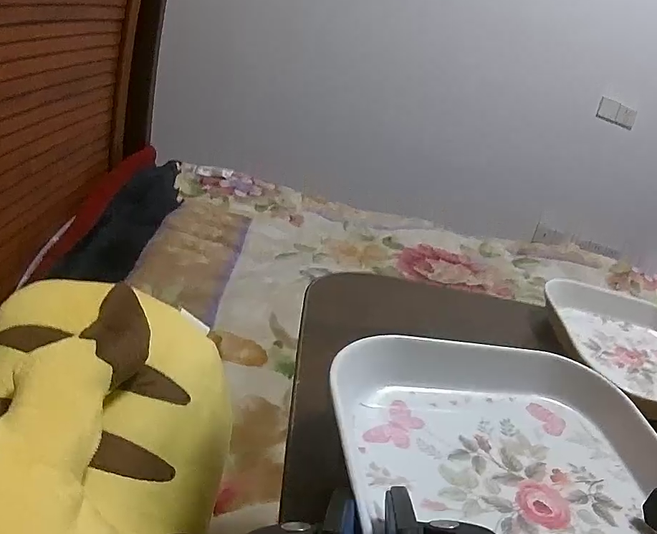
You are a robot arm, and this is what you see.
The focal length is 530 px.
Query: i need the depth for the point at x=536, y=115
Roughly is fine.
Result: Roughly 76 inches.
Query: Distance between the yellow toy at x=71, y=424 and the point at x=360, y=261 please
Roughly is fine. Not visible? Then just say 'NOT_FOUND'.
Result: My estimate is 33 inches.
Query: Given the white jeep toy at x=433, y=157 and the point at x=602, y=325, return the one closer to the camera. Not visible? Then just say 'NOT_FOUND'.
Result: NOT_FOUND
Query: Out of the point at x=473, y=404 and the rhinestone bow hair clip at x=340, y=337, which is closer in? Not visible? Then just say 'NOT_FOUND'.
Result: NOT_FOUND
